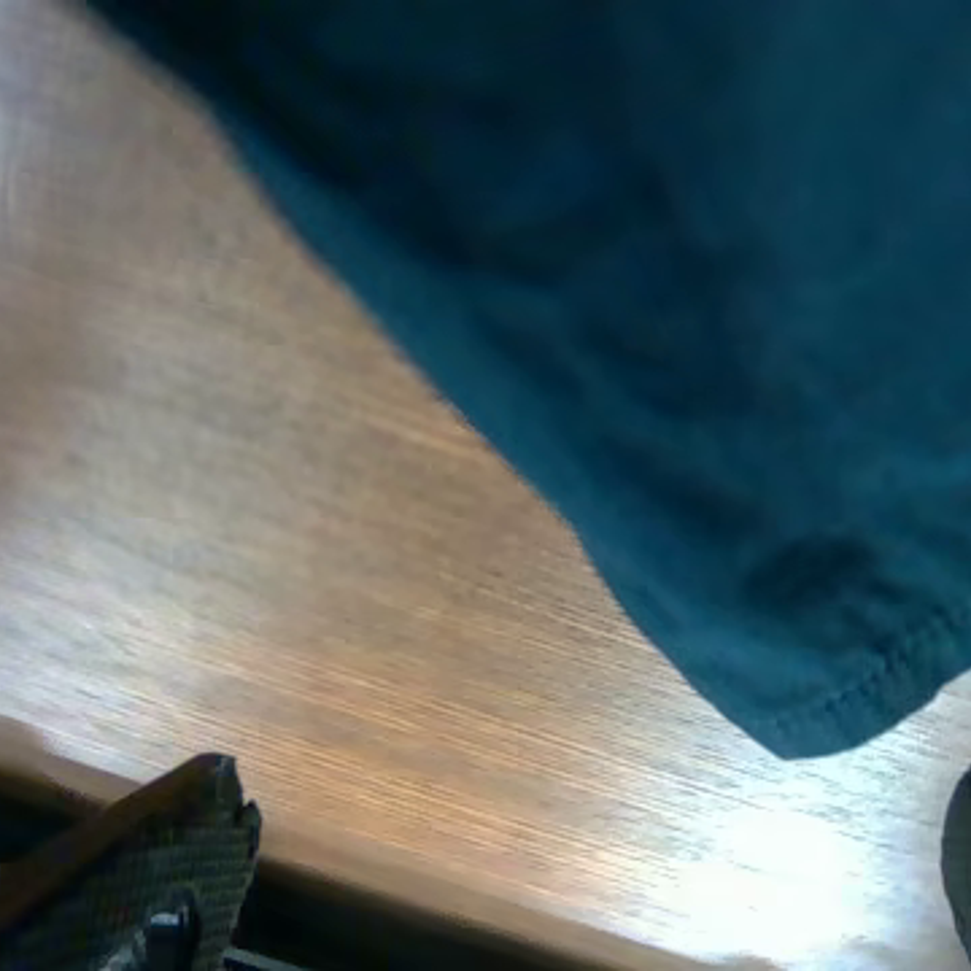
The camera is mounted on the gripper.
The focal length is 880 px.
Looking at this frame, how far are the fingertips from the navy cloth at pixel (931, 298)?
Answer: 8.2 cm
